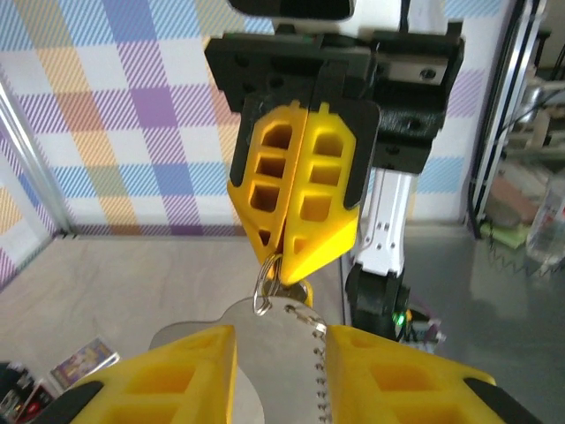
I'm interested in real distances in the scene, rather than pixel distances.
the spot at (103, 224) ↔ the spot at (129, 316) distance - 398mm
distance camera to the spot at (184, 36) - 660mm
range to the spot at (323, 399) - 113mm
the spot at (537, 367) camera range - 507mm
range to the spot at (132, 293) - 700mm
